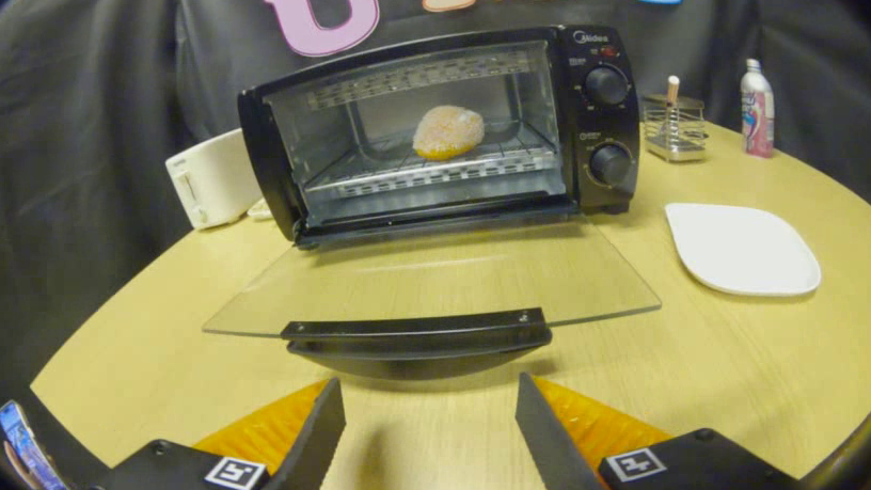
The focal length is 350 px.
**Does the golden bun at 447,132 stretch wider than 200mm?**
Nope

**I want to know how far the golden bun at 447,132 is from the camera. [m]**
0.323

